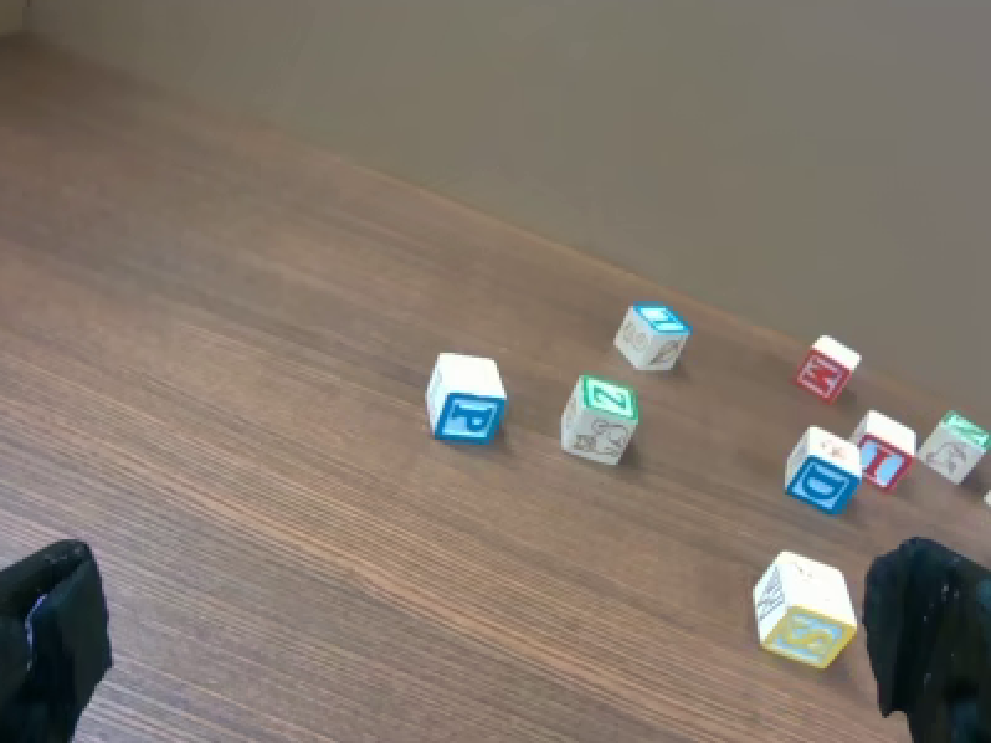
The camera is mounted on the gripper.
(1) Suppose the small wooden cube near [805, 617] and a cup placed at the exact middle of the image trade positions. Which way does the small wooden cube near [805, 617] travel, right or left?
Solution: left
(2) With the gripper at the image centre, which of its sides is less likely to bump the red-faced cube near [882, 441], right or left?
Solution: left
(3) If the image is covered over from the top downward, is the small wooden cube near [805, 617] hidden before the red-faced cube near [882, 441]?
Solution: no
